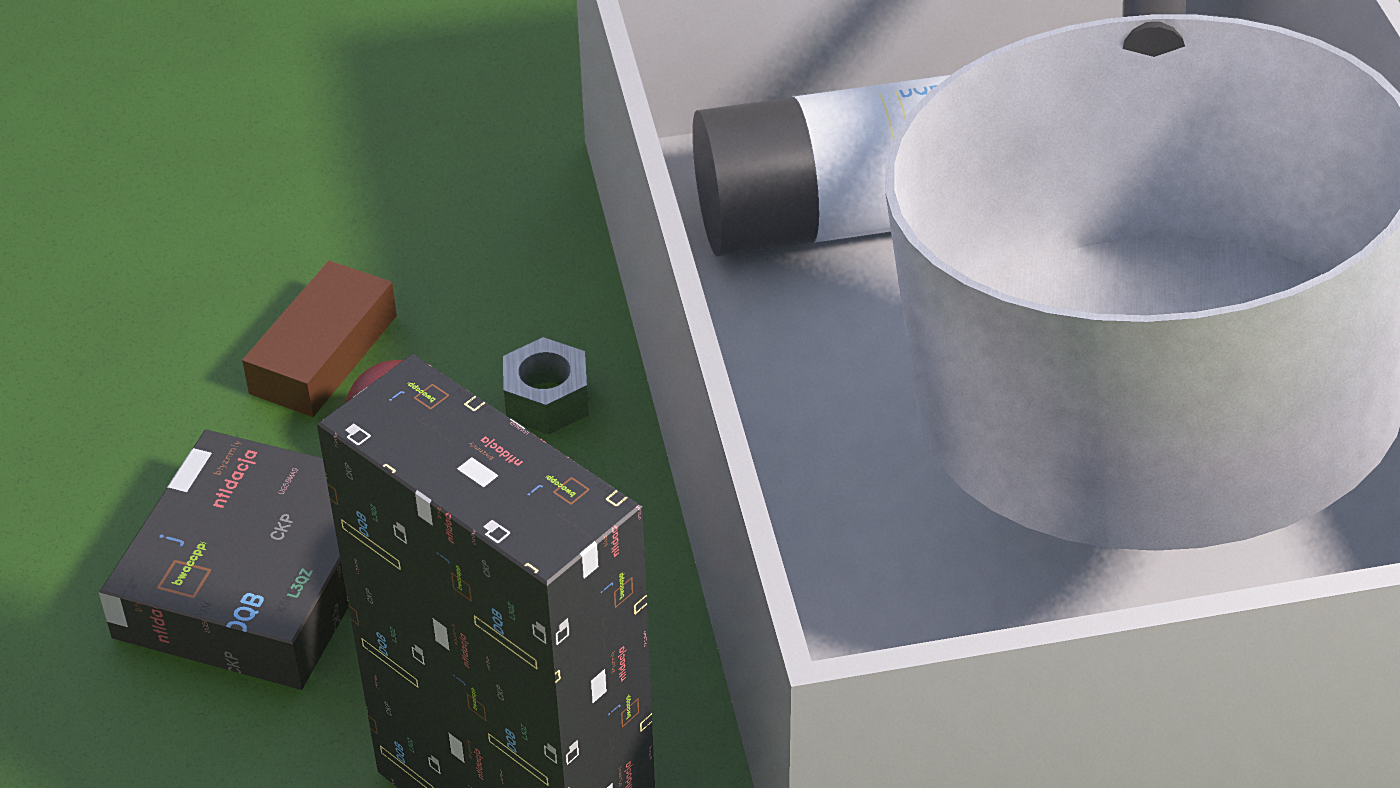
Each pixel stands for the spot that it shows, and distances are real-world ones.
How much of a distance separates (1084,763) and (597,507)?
0.628ft

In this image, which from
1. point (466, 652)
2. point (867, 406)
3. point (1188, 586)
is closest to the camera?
point (466, 652)

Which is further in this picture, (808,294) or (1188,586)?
(808,294)

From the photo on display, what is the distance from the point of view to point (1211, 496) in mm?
797

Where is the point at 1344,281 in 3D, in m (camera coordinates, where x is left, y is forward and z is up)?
(-0.192, 0.760, 0.033)

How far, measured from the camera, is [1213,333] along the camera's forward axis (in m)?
0.754

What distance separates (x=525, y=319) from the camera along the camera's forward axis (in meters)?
1.034

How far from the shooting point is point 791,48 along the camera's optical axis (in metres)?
1.088

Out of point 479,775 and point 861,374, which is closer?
point 479,775

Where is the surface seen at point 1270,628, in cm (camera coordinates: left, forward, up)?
(-17.4, 77.8, -7.1)

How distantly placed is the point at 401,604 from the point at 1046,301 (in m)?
0.269

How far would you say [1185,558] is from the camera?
36.89 inches

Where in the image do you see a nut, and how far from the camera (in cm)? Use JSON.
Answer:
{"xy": [545, 369], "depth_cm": 100.4}

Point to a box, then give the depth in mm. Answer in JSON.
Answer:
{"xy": [487, 594], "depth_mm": 738}

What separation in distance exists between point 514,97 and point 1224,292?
36.7 centimetres

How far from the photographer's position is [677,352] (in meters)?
0.900

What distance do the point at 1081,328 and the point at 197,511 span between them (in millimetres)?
346

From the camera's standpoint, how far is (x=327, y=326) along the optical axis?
100.6 cm

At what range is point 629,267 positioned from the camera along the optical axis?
3.322ft
